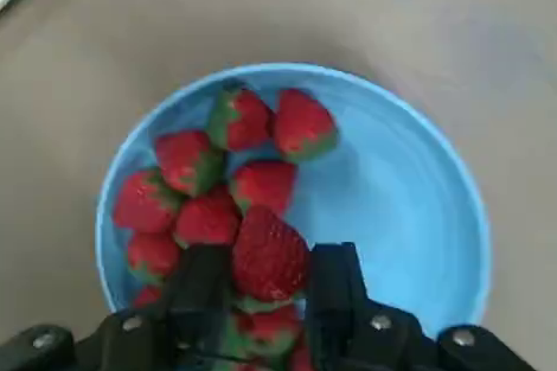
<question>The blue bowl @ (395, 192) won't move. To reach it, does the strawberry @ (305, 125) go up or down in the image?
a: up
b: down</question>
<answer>b: down</answer>
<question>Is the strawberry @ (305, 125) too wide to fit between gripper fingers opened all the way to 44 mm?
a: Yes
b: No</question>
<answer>b: No</answer>
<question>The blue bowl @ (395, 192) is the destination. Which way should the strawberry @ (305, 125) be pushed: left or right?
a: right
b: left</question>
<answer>a: right</answer>
